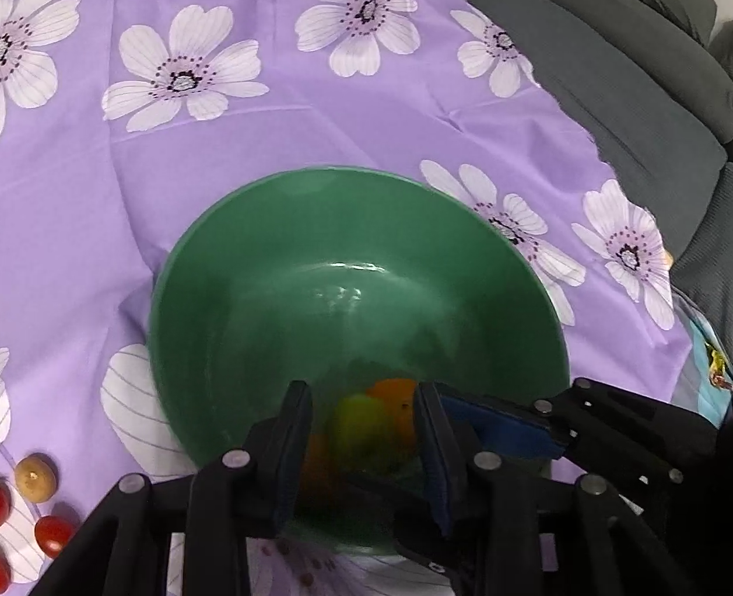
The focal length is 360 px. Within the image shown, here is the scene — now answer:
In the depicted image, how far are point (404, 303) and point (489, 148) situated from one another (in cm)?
40.9

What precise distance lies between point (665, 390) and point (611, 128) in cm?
45.0

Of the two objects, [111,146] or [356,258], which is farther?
[111,146]

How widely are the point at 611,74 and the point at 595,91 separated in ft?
0.275

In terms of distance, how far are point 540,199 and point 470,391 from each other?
38.6 centimetres

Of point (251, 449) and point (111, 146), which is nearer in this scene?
point (251, 449)

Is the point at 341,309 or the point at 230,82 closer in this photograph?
the point at 341,309

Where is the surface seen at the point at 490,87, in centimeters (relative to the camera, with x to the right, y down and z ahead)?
(22.3, -38.2, 54.0)

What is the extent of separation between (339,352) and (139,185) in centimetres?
22.4

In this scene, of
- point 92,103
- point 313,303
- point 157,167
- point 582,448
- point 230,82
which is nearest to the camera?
point 582,448

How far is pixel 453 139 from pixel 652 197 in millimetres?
372

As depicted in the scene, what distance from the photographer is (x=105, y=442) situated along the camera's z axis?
14.1cm

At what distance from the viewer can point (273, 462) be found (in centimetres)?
7.8

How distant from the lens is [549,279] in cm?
35.4

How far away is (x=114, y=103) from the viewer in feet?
1.045

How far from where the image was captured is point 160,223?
235 millimetres

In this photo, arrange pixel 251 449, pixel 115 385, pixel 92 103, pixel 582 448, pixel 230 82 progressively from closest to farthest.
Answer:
pixel 251 449
pixel 582 448
pixel 115 385
pixel 92 103
pixel 230 82

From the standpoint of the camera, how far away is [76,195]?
230 millimetres

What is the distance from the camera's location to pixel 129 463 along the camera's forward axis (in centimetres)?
14.0

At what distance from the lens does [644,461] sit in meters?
0.087

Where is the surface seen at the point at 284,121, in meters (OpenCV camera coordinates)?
(-0.095, -0.205, 0.373)

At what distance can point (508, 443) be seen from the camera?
116 millimetres

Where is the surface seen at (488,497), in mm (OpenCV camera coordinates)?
(27, 43, 66)
